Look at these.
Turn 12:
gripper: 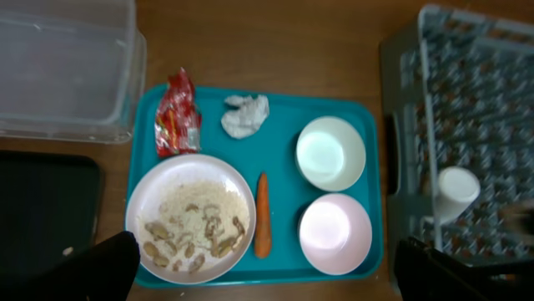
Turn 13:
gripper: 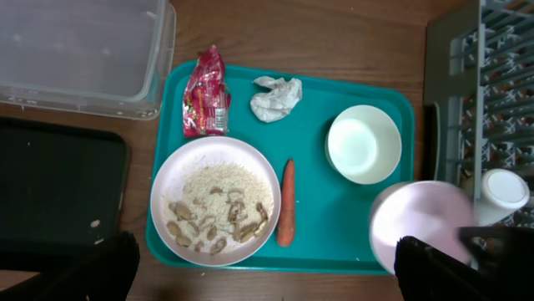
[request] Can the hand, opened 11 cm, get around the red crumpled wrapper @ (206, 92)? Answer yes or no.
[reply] Yes.
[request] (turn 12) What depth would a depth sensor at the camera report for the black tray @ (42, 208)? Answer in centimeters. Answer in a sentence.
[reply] The black tray @ (42, 208) has a depth from the camera of 37.3 cm.
